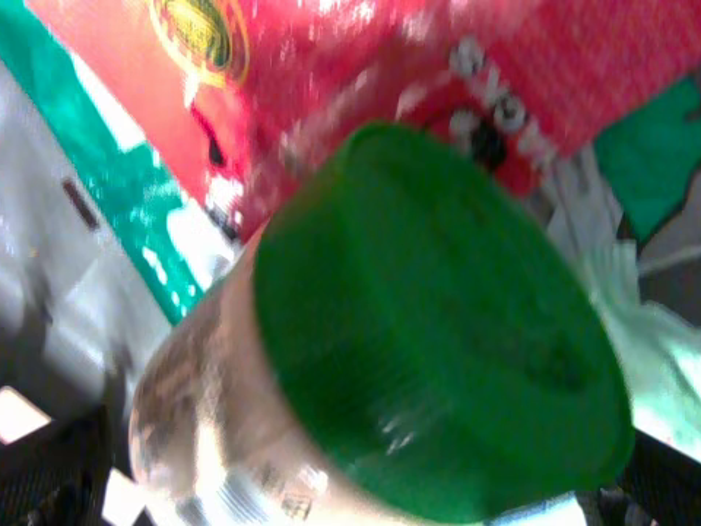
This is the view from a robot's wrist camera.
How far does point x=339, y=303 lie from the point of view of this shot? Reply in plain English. From the viewpoint of this photo, point x=339, y=303 is 60mm away.
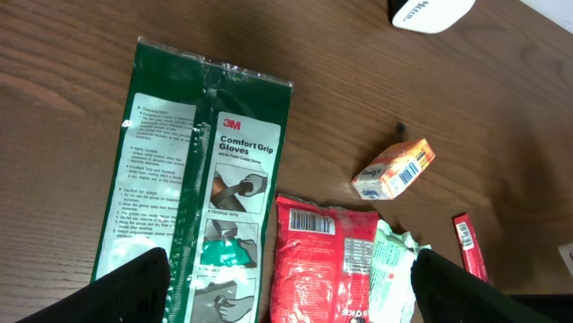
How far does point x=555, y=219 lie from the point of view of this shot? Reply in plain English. From the viewpoint of this photo, point x=555, y=219 is 453mm away.
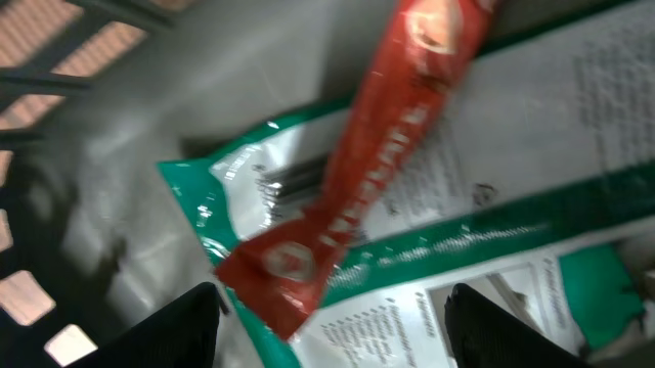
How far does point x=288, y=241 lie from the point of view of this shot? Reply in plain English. From the viewpoint of this photo, point x=288, y=241 is 107mm away.
